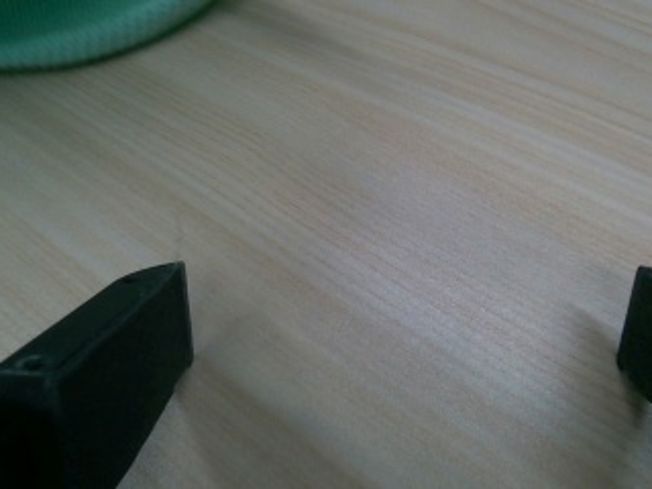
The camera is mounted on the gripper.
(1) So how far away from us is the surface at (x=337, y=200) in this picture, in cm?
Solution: Estimated at 11.6 centimetres.
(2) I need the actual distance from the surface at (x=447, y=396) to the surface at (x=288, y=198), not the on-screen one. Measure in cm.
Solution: I get 6.2 centimetres.
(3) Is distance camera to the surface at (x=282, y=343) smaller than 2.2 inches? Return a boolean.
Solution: false
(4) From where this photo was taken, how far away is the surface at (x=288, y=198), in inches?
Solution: The depth is 4.6 inches.
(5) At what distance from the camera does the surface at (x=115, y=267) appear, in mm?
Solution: Depth: 112 millimetres.
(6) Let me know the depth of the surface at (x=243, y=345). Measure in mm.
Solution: Close to 101 millimetres.
